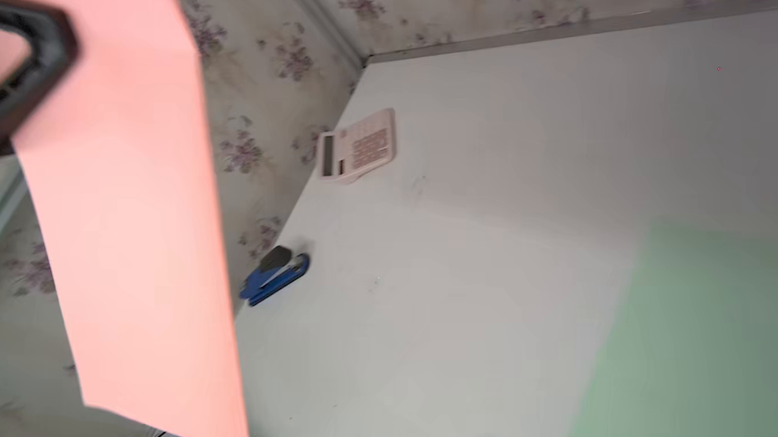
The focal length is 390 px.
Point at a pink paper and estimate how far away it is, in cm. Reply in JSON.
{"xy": [113, 145], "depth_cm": 15.8}
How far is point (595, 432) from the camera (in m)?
0.336
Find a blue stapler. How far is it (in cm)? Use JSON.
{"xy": [277, 269], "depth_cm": 66.9}
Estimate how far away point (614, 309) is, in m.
0.364
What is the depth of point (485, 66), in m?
0.609
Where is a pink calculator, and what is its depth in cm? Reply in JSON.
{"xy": [358, 148], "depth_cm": 69.6}
